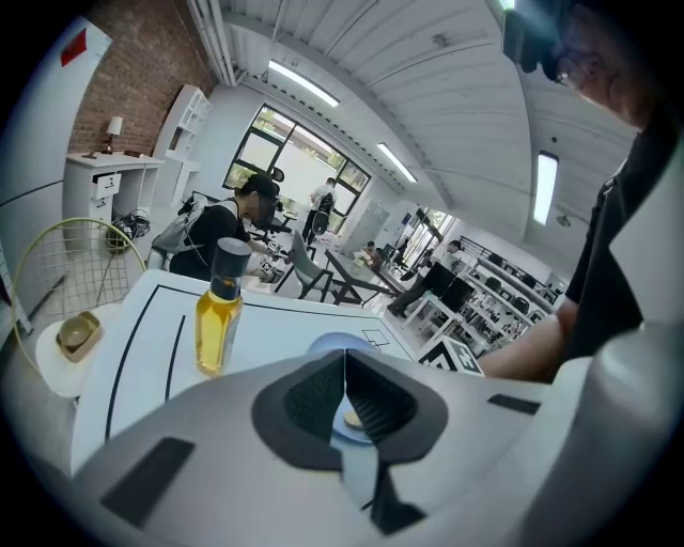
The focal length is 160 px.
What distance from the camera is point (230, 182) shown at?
3131 mm

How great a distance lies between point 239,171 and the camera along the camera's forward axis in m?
3.118

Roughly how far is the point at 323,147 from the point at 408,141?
2363 mm

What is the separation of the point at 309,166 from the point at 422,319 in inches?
185.33

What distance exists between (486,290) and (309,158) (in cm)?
498.3

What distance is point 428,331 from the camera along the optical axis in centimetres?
311.0

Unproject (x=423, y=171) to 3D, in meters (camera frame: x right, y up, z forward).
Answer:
(1.612, 2.042, 2.735)

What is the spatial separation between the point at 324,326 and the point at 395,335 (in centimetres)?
32.6

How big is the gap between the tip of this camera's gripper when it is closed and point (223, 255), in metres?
0.133

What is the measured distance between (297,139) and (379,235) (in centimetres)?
364.4

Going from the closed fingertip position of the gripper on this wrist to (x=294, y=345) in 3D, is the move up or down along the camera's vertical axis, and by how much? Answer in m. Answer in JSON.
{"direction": "down", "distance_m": 0.106}

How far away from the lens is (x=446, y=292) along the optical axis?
2.311m

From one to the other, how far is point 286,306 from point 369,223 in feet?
15.216

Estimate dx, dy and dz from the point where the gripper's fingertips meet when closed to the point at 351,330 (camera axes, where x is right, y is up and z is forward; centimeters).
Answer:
(1.6, -12.8, 37.7)

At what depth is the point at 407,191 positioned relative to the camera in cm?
466.7

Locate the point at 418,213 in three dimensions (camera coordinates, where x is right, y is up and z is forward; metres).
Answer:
(2.517, 2.012, 4.959)

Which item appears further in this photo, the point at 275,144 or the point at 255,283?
the point at 275,144

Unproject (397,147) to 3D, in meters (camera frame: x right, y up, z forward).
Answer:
(1.137, 2.660, 2.833)

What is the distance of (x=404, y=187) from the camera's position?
478.2cm

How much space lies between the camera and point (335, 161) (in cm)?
390.1

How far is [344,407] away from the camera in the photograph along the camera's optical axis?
250 millimetres

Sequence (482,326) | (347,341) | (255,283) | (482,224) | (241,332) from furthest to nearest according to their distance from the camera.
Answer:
(482,224)
(482,326)
(255,283)
(347,341)
(241,332)

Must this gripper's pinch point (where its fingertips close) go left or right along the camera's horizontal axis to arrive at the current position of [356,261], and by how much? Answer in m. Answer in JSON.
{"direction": "right", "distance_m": 0.146}

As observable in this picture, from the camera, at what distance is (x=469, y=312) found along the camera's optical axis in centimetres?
281.9

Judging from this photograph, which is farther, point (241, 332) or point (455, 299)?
point (455, 299)

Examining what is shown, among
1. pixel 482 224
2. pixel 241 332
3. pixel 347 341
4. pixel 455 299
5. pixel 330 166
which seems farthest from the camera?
pixel 330 166

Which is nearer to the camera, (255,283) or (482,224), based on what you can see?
(255,283)
